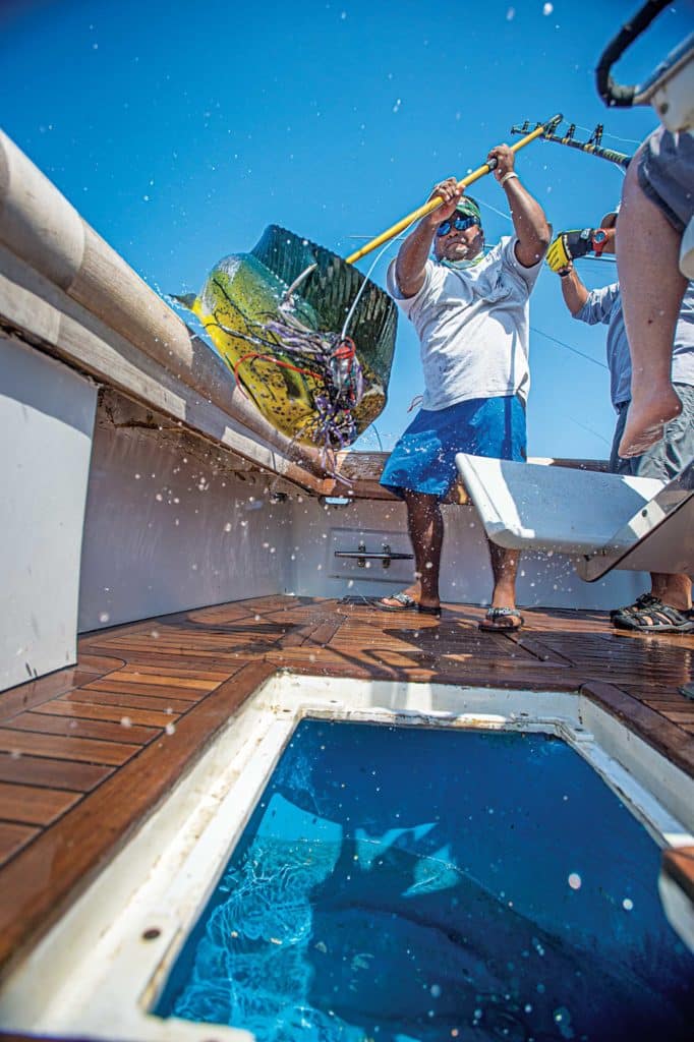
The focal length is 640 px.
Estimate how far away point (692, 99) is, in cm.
79.7
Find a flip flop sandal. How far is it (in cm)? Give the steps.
Location: (405, 604)
Endpoints: (372, 601), (440, 610)
Size in the image = √((440 − 372)² + (610 − 601)²) = 69 px
Actual size ≈ 27.9 cm
Distance from the camera = focal length × actual size / size in the image = 640 × 27.9 / 69 = 258.8 cm
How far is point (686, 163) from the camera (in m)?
1.162
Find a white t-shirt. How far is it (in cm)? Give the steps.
Location: (473, 328)
Endpoints: (463, 400), (501, 240)
Size in the image = √((501 − 463)² + (400 − 240)²) = 164 px
Actual size ≈ 61.5 cm
Distance from the camera = focal length × actual size / size in the image = 640 × 61.5 / 164 = 240.0 cm
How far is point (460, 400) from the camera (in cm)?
234.1
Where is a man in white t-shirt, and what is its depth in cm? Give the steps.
Location: (463, 370)
Endpoints: (438, 612), (492, 149)
Size in the image = √((492 − 438)² + (612 − 149)²) = 466 px
Actual size ≈ 172.8 cm
Distance from the camera = focal length × actual size / size in the image = 640 × 172.8 / 466 = 237.3 cm
